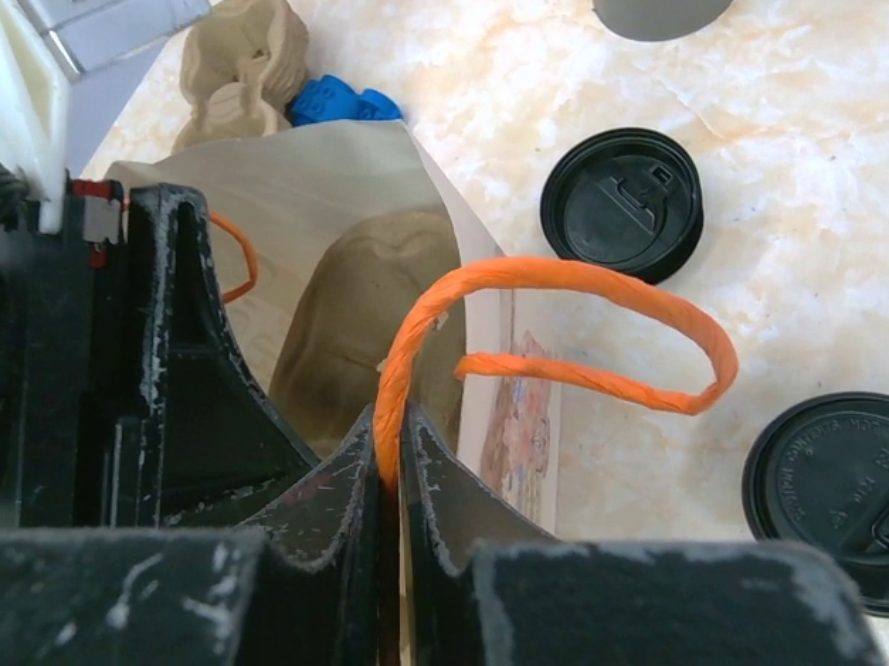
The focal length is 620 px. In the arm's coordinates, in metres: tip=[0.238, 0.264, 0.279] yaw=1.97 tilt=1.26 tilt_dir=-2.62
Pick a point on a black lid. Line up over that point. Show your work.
Black lid: at (621, 199)
Spot straight below the gripper: (561, 507)
Offset right in the image ≈ 0.060 m
Offset up in the image ≈ 0.176 m
Image right, in the arm's axes = (cos(yaw), sin(yaw)) = (cos(1.97), sin(1.97)) = (-0.389, 0.921)
Image up, in the arm's axes = (-sin(yaw), cos(yaw)) = (-0.921, -0.389)
Move = offset right × image right + offset up × image up = 0.060 × (-0.389, 0.921) + 0.176 × (-0.921, -0.389) = (-0.185, -0.013) m
New position = tip + move = (0.238, 0.264) + (-0.185, -0.013) = (0.053, 0.251) m
Distance to move = √((-0.185)² + (-0.013)²) = 0.185 m
Lined up to begin with (within 0.02 m)? 0.185 ≥ 0.02, so no
